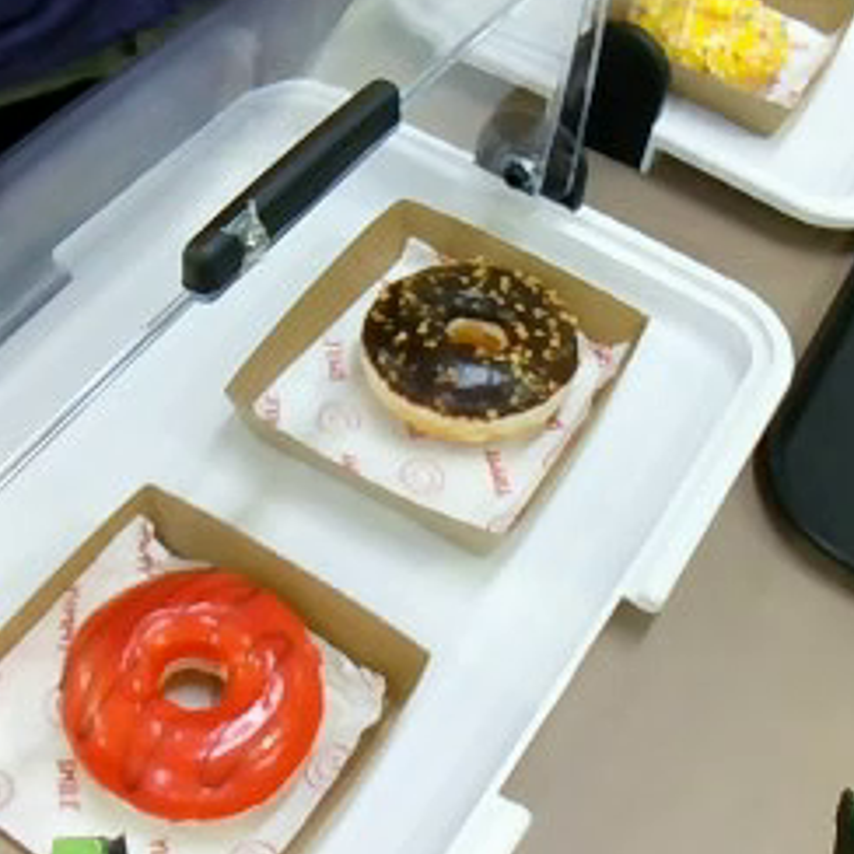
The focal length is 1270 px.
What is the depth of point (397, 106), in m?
0.364
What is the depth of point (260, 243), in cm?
32.6
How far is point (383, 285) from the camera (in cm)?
57.1
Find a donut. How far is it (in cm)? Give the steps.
Pixel: (173, 761)
Endpoints: (61, 694), (320, 694)
Apparent size = 320 - 61 = 259 px
Actual size ≈ 8.9 cm
Depth = focal length * actual size / apparent size = 1270 * 8.9 / 259 = 43.6 cm
